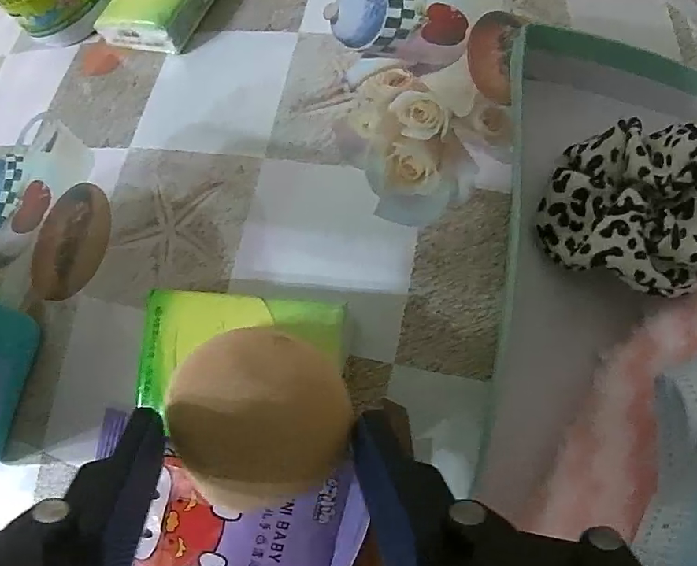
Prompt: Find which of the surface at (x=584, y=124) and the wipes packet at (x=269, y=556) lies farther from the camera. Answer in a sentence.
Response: From the camera's viewpoint, the farther of the surface at (x=584, y=124) and the wipes packet at (x=269, y=556) is the surface at (x=584, y=124).

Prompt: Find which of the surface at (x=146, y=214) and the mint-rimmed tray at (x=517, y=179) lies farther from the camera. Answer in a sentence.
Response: From the camera's viewpoint, the farther of the surface at (x=146, y=214) and the mint-rimmed tray at (x=517, y=179) is the surface at (x=146, y=214).

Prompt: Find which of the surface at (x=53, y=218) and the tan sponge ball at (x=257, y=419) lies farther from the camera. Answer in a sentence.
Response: From the camera's viewpoint, the farther of the surface at (x=53, y=218) and the tan sponge ball at (x=257, y=419) is the surface at (x=53, y=218).

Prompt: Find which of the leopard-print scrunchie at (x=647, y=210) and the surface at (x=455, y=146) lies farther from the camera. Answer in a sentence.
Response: From the camera's viewpoint, the farther of the leopard-print scrunchie at (x=647, y=210) and the surface at (x=455, y=146) is the surface at (x=455, y=146).

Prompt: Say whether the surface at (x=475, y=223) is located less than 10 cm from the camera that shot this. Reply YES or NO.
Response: NO

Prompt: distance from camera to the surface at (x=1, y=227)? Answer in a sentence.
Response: The distance between the lens and the surface at (x=1, y=227) is 0.184 m.

